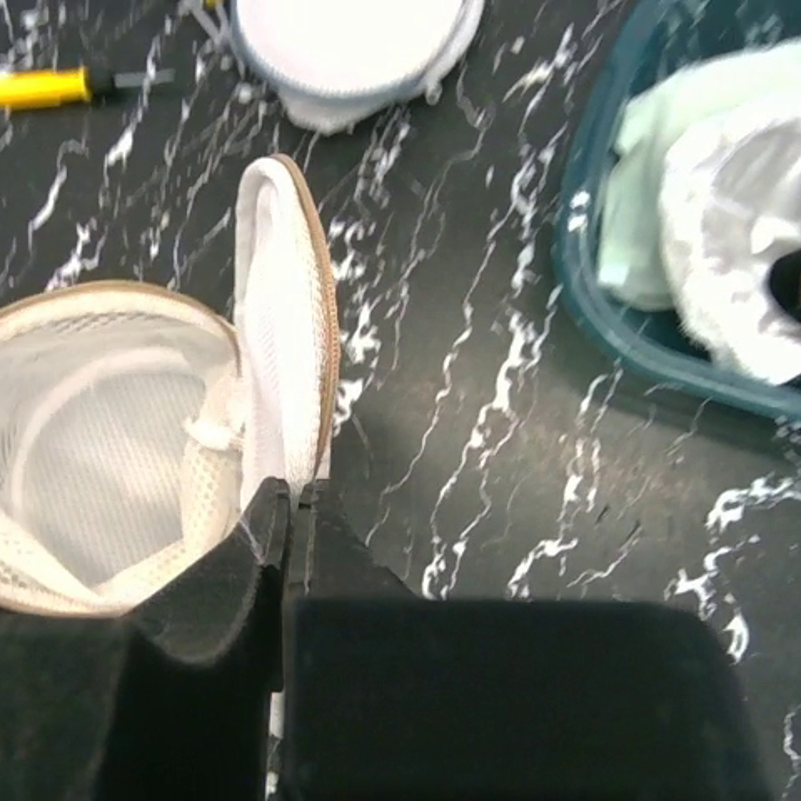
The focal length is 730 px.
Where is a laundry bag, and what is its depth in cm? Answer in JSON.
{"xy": [351, 57], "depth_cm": 46.9}
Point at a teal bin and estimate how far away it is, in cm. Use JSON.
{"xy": [680, 32], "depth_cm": 43.4}
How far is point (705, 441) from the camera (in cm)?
44.1
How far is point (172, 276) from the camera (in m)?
0.510
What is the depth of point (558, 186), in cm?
47.5
